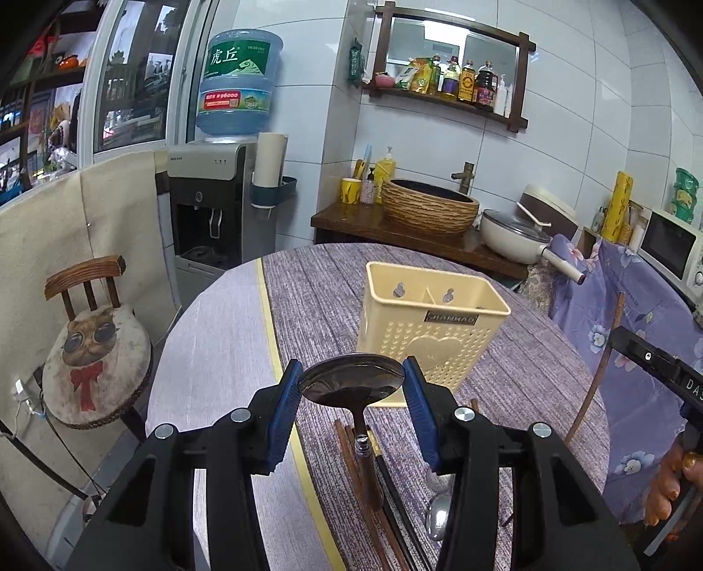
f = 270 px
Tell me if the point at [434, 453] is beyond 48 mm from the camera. yep
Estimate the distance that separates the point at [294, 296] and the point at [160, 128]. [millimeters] 834 mm
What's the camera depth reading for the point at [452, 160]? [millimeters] 1059 mm
